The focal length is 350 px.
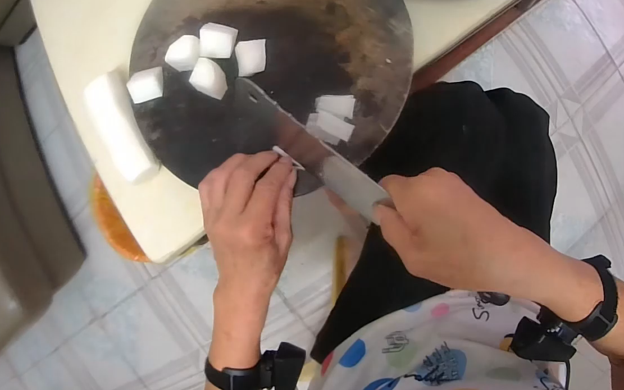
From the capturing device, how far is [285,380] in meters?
0.33

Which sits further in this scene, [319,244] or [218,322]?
[319,244]

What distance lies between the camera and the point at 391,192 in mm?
229

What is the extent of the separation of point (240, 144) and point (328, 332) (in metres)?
0.28

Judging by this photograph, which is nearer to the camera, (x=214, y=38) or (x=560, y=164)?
(x=214, y=38)

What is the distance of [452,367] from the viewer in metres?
0.28

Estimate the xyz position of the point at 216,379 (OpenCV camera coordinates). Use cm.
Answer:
(-9.5, 18.6, 30.2)

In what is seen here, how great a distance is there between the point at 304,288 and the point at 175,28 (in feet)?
2.20

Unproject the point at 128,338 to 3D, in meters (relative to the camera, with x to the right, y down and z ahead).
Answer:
(-0.590, 0.472, 0.936)

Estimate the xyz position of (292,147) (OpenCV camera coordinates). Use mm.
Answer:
(-18, -44, 317)

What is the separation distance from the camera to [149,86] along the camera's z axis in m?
0.32

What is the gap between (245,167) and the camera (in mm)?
289

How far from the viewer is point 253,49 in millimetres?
312

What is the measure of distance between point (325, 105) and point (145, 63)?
213 millimetres

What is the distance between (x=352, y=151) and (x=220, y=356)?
0.774ft

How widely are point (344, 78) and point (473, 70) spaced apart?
627 millimetres

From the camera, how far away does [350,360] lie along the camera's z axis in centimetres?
33.2

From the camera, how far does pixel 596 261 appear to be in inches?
8.03

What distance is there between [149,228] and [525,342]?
409 mm

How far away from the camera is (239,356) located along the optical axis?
0.991 ft
